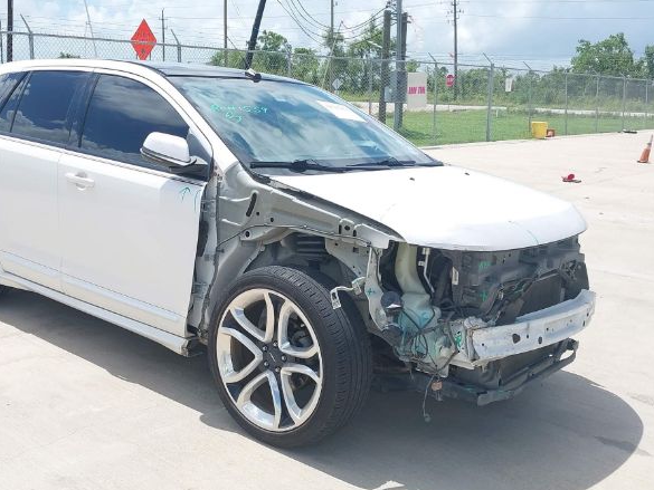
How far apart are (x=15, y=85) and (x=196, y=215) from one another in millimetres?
2113

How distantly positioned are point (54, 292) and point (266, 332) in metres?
1.76

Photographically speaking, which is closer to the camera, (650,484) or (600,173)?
(650,484)

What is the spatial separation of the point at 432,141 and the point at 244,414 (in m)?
18.6

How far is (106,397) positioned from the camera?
4081 mm

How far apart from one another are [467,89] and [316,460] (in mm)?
29538

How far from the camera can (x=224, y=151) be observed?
12.9 feet

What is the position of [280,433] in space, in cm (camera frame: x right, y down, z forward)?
(-21, 84, 359)

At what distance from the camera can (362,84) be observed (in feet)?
75.3

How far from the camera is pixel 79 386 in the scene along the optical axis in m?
4.20

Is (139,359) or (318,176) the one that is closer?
(318,176)

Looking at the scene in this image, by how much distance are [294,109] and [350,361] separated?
1.84 meters

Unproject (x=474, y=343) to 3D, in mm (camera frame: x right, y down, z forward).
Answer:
(598, 400, 3327)

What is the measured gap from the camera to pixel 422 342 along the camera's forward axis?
135 inches

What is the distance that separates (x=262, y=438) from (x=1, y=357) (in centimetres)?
182

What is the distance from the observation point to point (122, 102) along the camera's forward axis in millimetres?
4450

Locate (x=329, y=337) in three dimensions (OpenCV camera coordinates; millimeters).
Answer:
(8, 385, 3351)

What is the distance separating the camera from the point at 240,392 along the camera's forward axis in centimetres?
375

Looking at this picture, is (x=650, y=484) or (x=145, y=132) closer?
(x=650, y=484)

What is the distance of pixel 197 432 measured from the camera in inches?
148

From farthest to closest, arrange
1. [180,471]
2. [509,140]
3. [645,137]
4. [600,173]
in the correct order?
1. [645,137]
2. [509,140]
3. [600,173]
4. [180,471]

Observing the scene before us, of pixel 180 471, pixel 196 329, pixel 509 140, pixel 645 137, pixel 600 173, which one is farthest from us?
pixel 645 137

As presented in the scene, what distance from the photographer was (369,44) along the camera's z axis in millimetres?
34760
